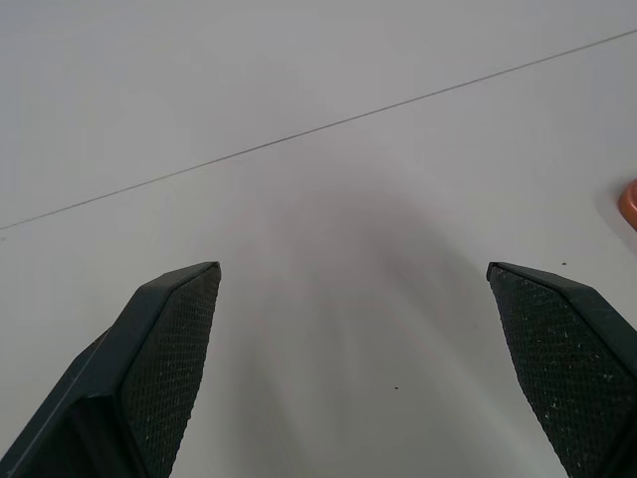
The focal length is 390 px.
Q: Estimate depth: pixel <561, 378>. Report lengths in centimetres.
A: ~6.8 centimetres.
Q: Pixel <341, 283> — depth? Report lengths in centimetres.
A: ~13.9 centimetres.
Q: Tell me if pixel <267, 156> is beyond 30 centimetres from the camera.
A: No.
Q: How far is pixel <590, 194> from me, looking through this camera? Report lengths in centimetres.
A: ~14.6 centimetres.
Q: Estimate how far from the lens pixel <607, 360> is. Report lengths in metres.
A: ~0.062 metres.
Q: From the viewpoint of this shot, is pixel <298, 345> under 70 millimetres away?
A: No.
